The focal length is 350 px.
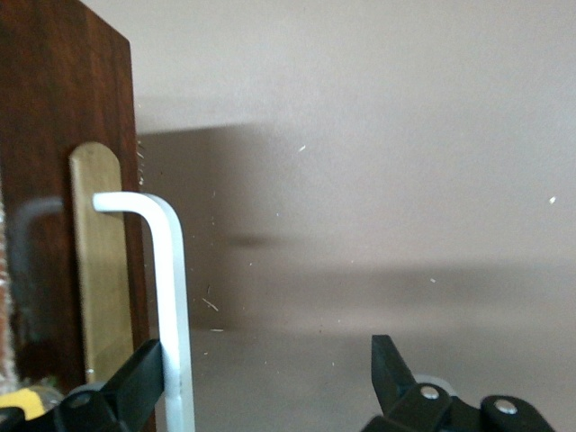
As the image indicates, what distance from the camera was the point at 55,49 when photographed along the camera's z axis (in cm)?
14.0

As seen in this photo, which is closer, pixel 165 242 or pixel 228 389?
pixel 165 242

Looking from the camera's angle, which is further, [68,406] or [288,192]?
[288,192]

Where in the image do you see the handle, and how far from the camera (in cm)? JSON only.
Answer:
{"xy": [169, 298], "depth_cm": 13.6}

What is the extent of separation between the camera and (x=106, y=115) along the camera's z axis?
165mm

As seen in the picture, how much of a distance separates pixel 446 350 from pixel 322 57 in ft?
0.81

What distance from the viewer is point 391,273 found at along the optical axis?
273 millimetres

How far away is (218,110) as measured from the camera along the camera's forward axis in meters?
0.28

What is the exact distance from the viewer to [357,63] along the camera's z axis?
266mm

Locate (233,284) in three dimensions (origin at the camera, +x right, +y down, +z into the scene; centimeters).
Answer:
(-4.8, 5.4, 29.2)

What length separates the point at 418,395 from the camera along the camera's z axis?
0.338 feet

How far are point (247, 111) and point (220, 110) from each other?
0.02 m

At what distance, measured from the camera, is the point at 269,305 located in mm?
289

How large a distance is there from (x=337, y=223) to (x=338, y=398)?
0.472 feet

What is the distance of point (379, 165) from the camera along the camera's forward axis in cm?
26.9

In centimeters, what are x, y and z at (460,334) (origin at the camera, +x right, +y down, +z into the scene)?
(13.1, 8.9, 26.8)

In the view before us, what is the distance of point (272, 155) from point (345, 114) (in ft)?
0.21

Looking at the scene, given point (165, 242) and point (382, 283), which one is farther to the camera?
point (382, 283)
